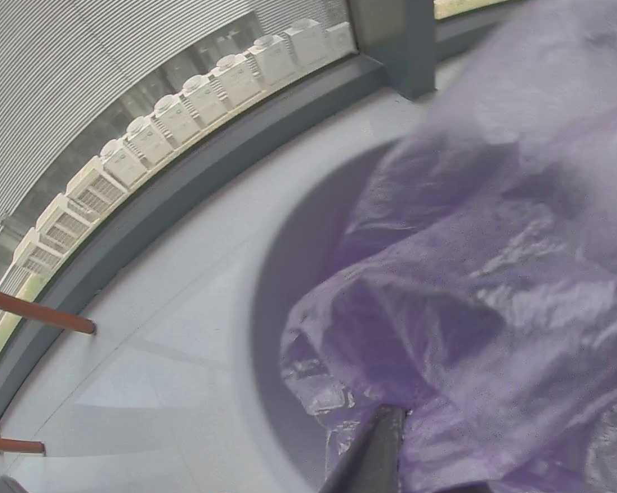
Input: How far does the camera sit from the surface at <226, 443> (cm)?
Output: 35.1 cm
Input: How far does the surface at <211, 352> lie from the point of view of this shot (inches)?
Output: 16.3 in
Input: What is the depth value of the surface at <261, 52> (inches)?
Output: 19.0 in
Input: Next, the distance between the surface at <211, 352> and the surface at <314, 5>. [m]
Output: 0.592 m
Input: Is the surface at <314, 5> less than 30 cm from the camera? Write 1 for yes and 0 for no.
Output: 0
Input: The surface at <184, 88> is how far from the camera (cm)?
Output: 47.5 cm
